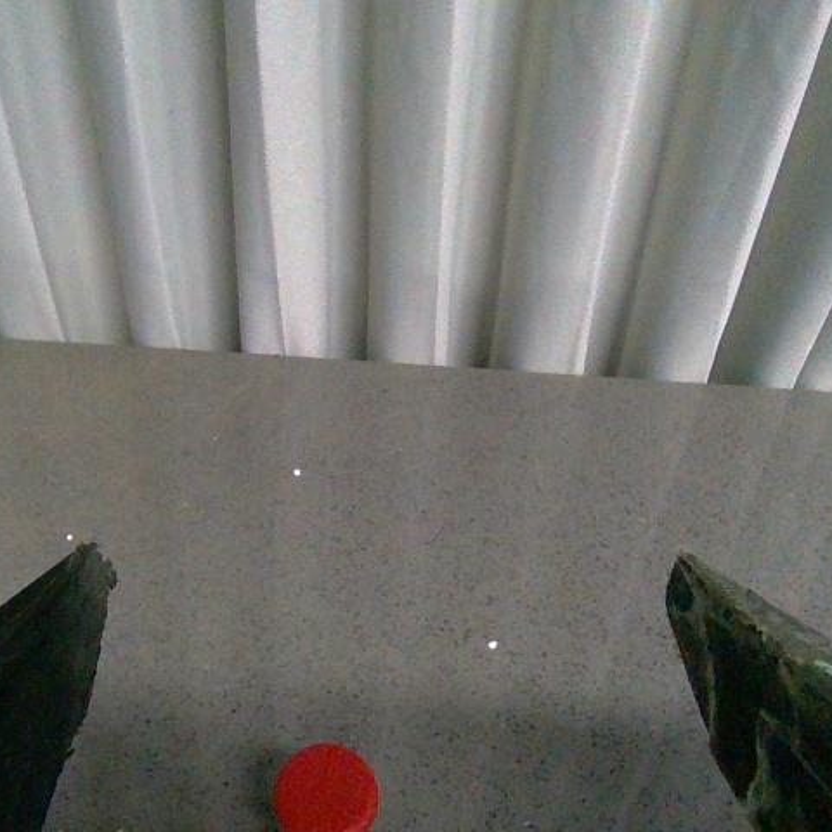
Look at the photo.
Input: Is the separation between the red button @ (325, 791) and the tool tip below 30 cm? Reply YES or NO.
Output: YES.
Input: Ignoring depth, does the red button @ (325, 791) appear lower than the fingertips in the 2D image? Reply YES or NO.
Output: YES.
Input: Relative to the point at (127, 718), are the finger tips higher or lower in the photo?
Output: Higher.
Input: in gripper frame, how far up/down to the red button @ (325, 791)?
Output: Down by 16.6 cm.
